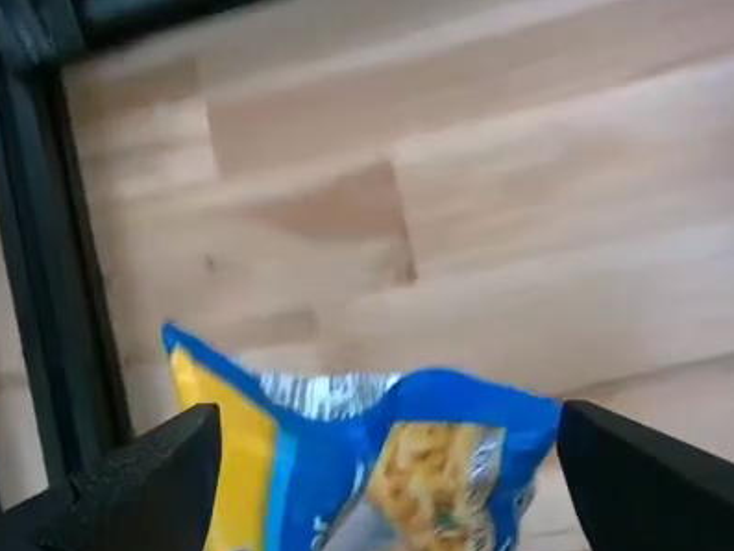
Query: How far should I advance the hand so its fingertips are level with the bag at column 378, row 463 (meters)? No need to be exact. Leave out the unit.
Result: 0.01
